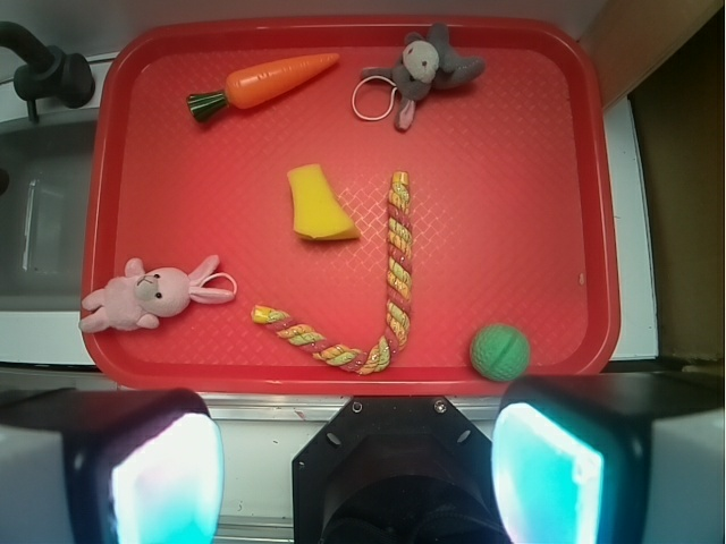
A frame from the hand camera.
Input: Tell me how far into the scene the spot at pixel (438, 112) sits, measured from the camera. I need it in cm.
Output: 30.0
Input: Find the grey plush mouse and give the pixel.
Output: (422, 68)
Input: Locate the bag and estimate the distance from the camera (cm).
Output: Bag not visible.
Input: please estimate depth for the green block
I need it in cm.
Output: No green block in this image.
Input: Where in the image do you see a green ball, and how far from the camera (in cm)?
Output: (500, 350), 25.6 centimeters
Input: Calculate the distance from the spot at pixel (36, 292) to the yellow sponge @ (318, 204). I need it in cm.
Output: 26.0
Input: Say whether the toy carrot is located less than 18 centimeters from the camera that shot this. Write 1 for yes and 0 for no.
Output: 0
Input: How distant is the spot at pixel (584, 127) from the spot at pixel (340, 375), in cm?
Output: 27.6
